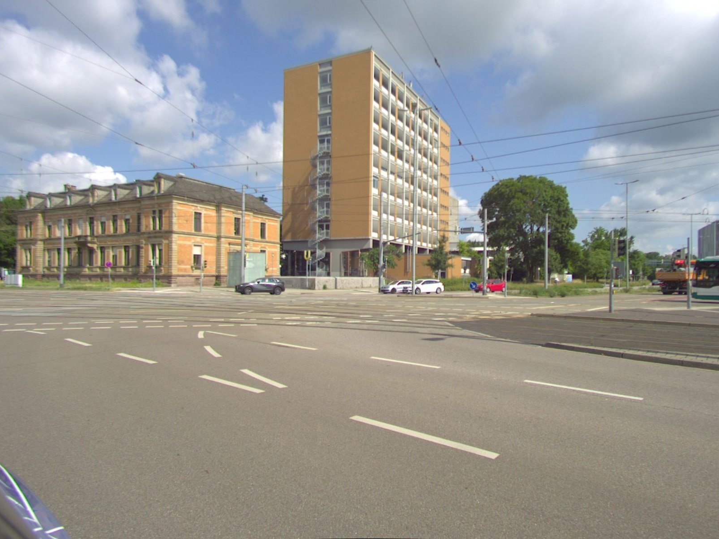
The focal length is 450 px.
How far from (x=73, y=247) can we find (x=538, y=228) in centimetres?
7183

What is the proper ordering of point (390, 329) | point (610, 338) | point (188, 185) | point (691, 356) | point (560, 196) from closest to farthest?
point (691, 356), point (610, 338), point (390, 329), point (188, 185), point (560, 196)

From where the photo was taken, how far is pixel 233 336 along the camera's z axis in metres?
11.3

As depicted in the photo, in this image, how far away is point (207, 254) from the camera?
59.3 meters

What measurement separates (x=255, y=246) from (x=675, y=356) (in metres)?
62.9

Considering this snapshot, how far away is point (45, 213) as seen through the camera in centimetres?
6890

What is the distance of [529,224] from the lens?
245 feet

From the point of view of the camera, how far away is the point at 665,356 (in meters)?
8.22

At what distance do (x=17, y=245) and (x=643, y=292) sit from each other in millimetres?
95846

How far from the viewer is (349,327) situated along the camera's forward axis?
14021 millimetres

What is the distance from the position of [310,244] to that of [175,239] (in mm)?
27787

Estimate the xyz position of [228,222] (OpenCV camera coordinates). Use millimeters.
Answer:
(-17776, -6183, 61574)

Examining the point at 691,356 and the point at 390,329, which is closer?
the point at 691,356

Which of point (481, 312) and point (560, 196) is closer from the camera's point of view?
point (481, 312)

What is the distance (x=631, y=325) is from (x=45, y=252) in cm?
7847

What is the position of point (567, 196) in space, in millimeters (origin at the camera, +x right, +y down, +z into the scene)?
(35744, -12099, 75826)

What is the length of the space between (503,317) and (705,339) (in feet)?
23.2

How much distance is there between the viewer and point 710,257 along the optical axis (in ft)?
96.5

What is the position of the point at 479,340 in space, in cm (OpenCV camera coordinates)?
(299, 173, 1111)

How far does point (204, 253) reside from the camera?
58.8 m

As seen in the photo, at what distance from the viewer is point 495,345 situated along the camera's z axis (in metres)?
10.3

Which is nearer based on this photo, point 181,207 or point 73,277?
point 181,207

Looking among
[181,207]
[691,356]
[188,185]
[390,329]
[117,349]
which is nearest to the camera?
[691,356]
